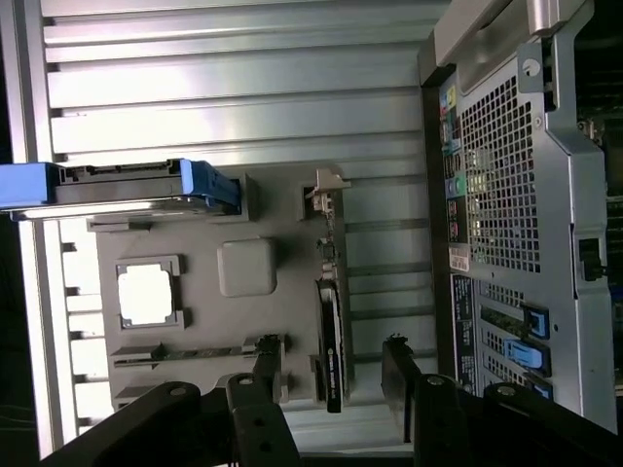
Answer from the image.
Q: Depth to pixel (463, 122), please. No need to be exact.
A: 28cm
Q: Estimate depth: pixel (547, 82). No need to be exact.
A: 19cm
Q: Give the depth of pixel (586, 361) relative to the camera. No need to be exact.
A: 18cm
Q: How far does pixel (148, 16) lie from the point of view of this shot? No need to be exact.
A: 34cm
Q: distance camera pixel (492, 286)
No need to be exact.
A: 30cm
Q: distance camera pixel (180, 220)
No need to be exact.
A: 33cm
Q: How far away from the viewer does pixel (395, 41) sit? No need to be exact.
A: 34cm
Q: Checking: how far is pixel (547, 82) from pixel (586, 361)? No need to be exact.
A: 14cm
